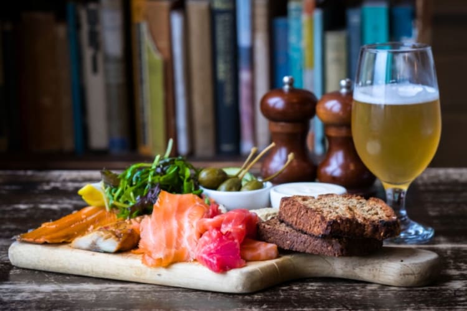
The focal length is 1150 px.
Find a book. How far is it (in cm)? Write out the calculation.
Pixel: (319, 81)
Edges: (317, 154), (319, 7)
Size in the image = sqrt((319 - 317)^2 + (154 - 7)^2) = 147 px
Physical size: about 19.7 cm
Distance = focal length * physical size / size in the image = 1150 * 19.7 / 147 = 154.1 cm
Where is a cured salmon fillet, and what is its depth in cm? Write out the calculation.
Pixel: (70, 226)
Edges: (18, 240), (113, 213)
Size in the image = sqrt((113 - 18)^2 + (240 - 213)^2) = 99 px
Physical size: about 8.5 cm
Distance = focal length * physical size / size in the image = 1150 * 8.5 / 99 = 98.7 cm
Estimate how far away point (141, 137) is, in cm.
161.5
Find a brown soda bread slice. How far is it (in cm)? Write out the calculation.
Pixel: (314, 242)
Edges: (258, 232), (380, 248)
Size in the image = sqrt((380 - 258)^2 + (248 - 232)^2) = 123 px
Physical size: about 9.7 cm
Distance = focal length * physical size / size in the image = 1150 * 9.7 / 123 = 90.7 cm
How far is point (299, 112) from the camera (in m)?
1.12
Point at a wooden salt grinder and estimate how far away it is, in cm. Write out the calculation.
Pixel: (341, 143)
Edges: (341, 80), (350, 192)
Size in the image = sqrt((350 - 341)^2 + (192 - 80)^2) = 112 px
Physical size: about 10.8 cm
Distance = focal length * physical size / size in the image = 1150 * 10.8 / 112 = 110.9 cm
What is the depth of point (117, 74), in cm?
159.4
